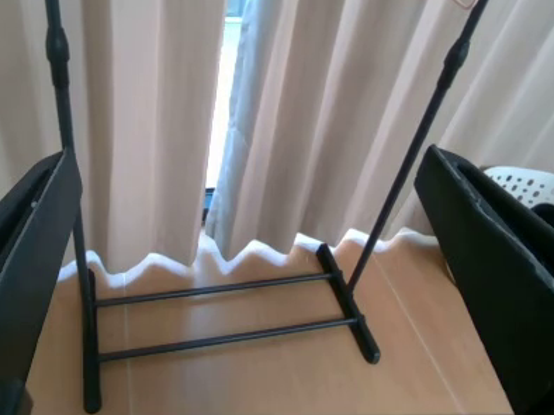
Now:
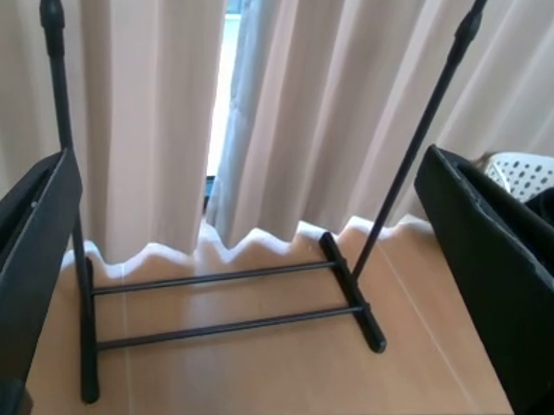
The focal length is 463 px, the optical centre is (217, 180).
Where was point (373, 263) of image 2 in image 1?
[368, 275]
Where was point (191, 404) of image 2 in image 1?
[191, 414]
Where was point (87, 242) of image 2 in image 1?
[90, 252]
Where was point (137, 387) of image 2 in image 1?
[138, 398]
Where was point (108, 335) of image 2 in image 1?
[110, 347]
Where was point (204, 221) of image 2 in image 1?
[203, 233]
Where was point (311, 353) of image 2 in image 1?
[307, 364]
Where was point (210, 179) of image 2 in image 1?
[209, 191]
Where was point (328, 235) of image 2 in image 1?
[325, 247]
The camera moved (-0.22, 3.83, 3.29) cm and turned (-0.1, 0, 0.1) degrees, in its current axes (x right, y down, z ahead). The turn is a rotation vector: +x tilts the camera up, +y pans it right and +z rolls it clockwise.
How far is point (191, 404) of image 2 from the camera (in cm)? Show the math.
In image 1: (191, 414)
Lens distortion: small
Without the rotation = (191, 414) rotated by (0.1, 0, -0.1) degrees = (191, 413)
Parallax in y = 413 − 404 = 9 px, too small to triangulate
Depth ≈ 107.5 cm
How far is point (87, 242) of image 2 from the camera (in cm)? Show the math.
In image 1: (90, 252)
Lens distortion: small
Without the rotation = (90, 252) rotated by (0.1, 0, -0.1) degrees = (90, 251)
Parallax in y = 251 − 242 = 9 px, too small to triangulate
Depth ≈ 133.0 cm
